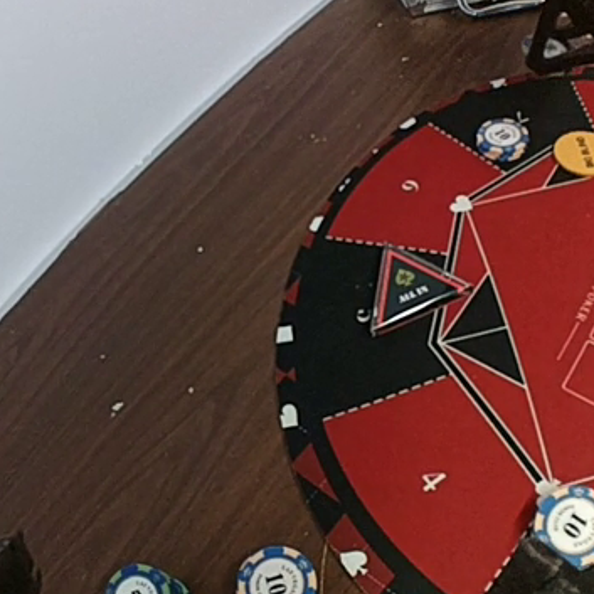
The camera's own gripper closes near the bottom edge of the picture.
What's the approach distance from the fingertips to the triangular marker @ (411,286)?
Around 25.8 cm to go.
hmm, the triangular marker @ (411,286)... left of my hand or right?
That's right.
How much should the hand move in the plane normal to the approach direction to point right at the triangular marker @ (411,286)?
The gripper should go 9.1 cm to the right and 5.9 cm down.
